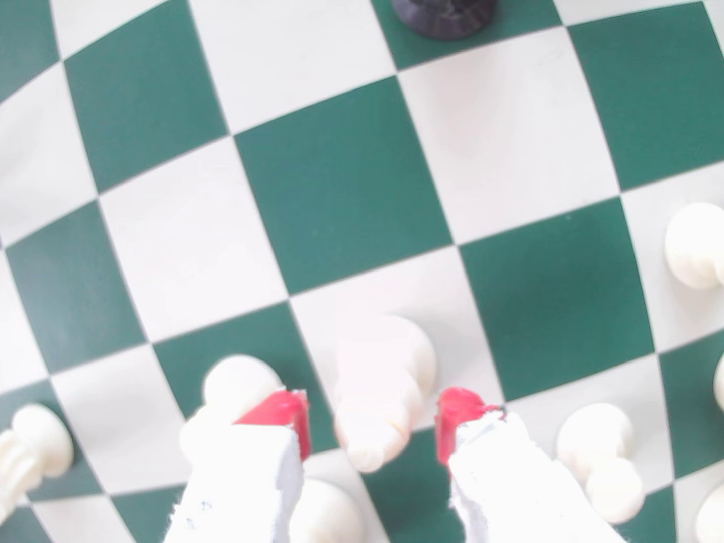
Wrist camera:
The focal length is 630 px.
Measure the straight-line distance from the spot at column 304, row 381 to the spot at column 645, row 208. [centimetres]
8.2
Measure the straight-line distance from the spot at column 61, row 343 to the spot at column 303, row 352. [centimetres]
6.5
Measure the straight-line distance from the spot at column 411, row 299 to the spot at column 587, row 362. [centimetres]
4.1
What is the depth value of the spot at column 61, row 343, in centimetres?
14.1
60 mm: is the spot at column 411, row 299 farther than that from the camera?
yes
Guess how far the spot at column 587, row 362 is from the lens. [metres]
0.126
